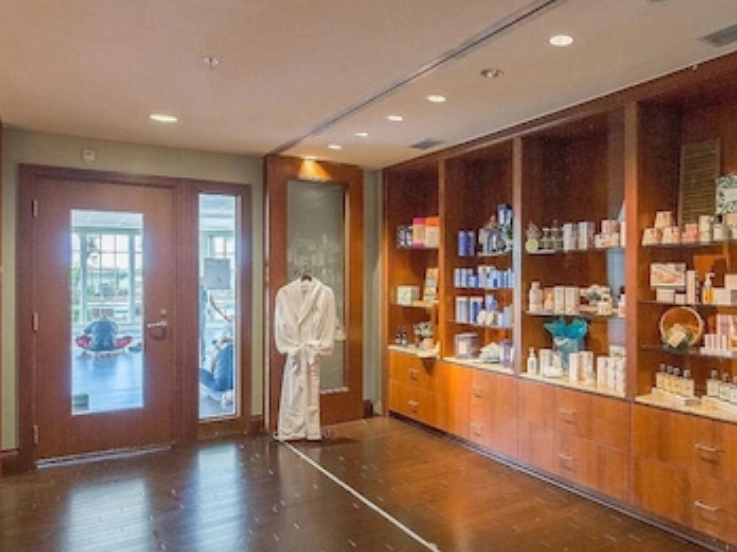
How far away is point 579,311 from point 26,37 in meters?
3.57

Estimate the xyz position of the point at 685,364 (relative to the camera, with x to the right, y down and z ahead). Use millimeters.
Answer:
(2007, 563, 3408)

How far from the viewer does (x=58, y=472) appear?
200 inches

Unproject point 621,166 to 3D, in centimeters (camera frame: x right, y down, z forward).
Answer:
(184, -80, 398)

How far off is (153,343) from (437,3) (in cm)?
421

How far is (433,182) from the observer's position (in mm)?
6456

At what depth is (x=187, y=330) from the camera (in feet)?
18.9

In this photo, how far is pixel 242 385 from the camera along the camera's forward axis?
5992mm

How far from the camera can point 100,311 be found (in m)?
5.55

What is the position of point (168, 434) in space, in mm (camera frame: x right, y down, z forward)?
(-1705, 1423, 5724)

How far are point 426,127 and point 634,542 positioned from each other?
325 centimetres

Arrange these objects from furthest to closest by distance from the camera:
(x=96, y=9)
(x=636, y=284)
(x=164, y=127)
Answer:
(x=164, y=127) → (x=636, y=284) → (x=96, y=9)

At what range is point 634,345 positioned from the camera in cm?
341

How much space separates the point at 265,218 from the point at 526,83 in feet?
10.5

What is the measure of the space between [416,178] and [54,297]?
347cm

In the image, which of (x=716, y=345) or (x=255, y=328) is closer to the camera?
(x=716, y=345)

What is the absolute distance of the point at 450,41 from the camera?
290cm

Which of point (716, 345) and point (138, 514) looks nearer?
point (716, 345)

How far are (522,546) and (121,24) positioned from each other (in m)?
3.30

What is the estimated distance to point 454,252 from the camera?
18.4ft

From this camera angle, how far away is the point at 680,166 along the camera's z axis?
3510mm

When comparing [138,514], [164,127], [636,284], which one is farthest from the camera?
[164,127]

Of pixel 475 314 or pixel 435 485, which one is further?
pixel 475 314
